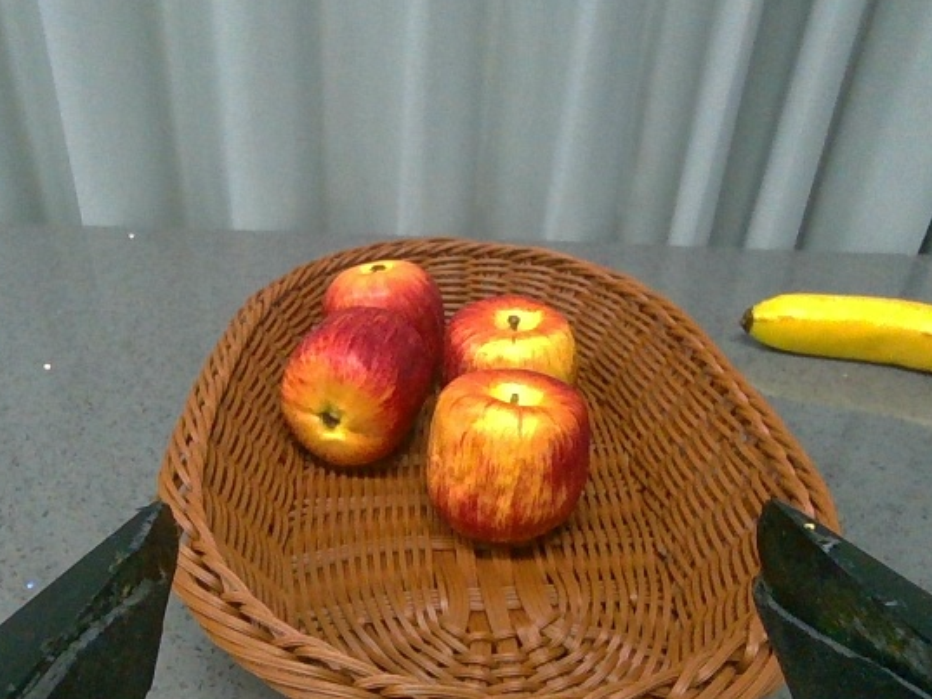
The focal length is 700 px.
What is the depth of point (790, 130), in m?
0.61
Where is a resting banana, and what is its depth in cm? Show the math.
Location: (873, 330)
Edge pixels: (843, 357), (852, 296)
Size in pixels = √((852 - 843)² + (357 - 296)²) = 62 px
True size ≈ 4.1 cm
Distance from the camera = focal length × true size / size in pixels = 700 × 4.1 / 62 = 46.3 cm
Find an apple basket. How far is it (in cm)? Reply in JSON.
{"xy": [599, 642], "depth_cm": 24.5}
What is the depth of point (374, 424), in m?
0.31
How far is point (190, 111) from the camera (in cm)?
64.9
